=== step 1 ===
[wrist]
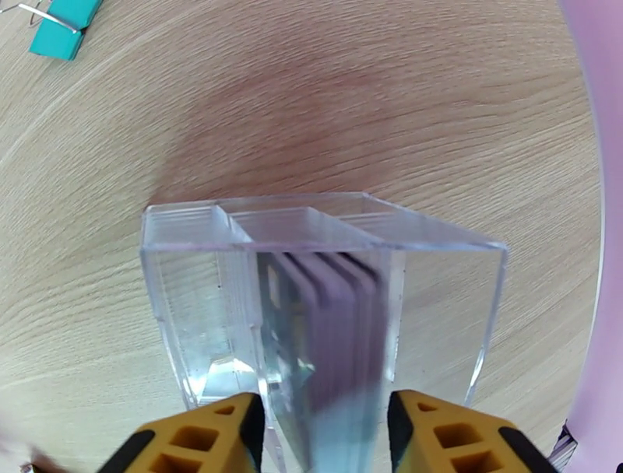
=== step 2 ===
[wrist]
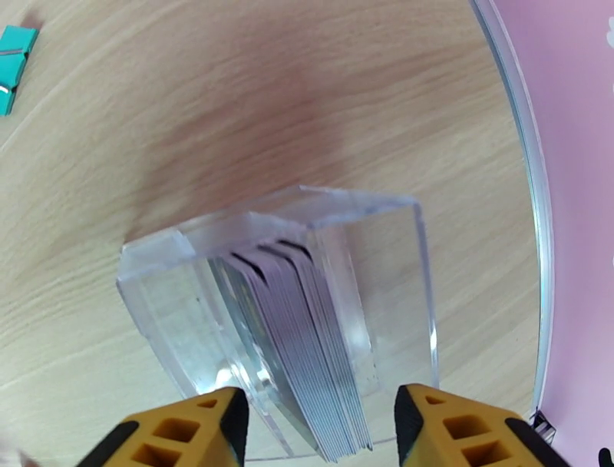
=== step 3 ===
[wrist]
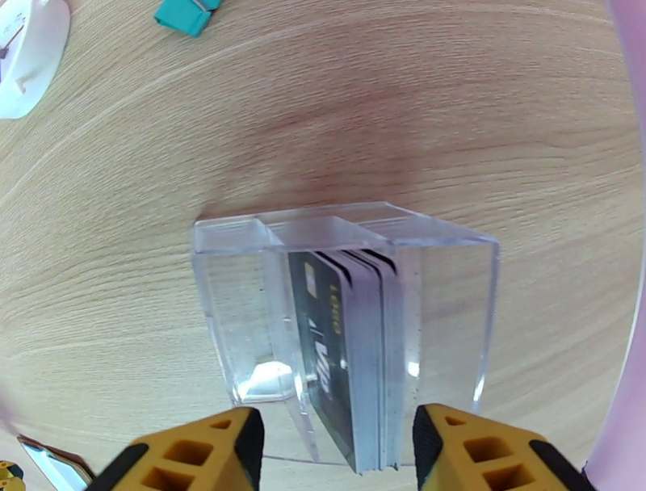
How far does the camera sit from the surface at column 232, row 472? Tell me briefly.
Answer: 62 mm.
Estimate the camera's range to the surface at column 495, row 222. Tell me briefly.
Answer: About 158 mm from the camera.
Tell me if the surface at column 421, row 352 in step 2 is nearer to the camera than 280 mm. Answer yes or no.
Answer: yes
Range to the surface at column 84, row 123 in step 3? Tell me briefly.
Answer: 134 mm.
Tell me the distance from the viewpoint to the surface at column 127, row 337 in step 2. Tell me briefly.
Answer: I'd say 145 mm.
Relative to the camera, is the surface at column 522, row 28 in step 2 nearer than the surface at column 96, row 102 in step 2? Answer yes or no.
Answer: no
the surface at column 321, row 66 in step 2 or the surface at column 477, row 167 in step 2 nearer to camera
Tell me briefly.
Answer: The surface at column 321, row 66 in step 2 is nearer the lens.
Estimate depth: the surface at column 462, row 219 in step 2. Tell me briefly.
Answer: The surface at column 462, row 219 in step 2 sits about 164 mm away.
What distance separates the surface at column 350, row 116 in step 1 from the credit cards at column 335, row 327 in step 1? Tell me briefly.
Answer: Best guess: 84 mm.
